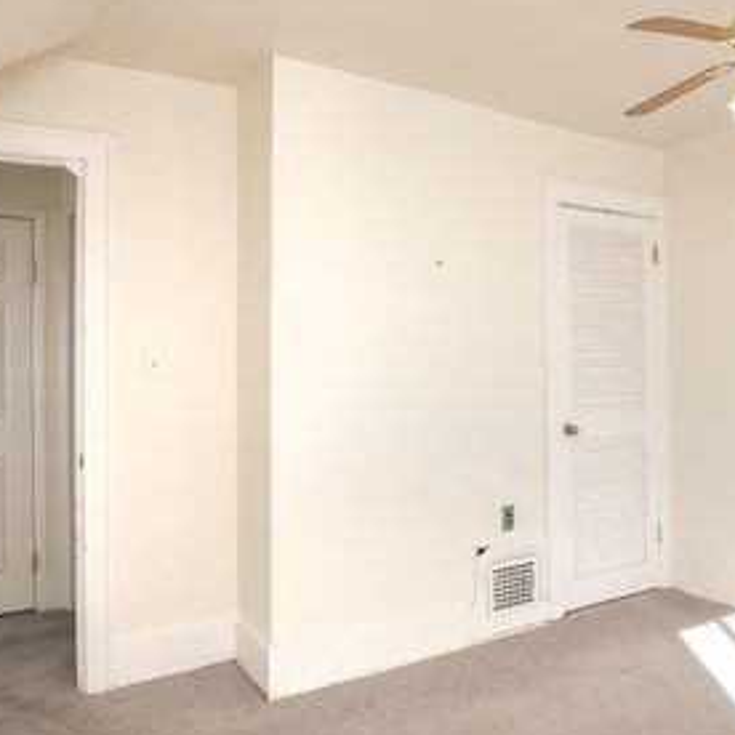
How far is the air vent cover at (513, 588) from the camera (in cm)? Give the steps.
Opposite edges: (514, 556), (514, 611)
Actual size ≈ 25.1 cm
Size in pixels = 611 - 556 = 55 px
Focal length ≈ 740 px
Depth = focal length · actual size / size in pixels = 740 · 25.1 / 55 = 337.7 cm
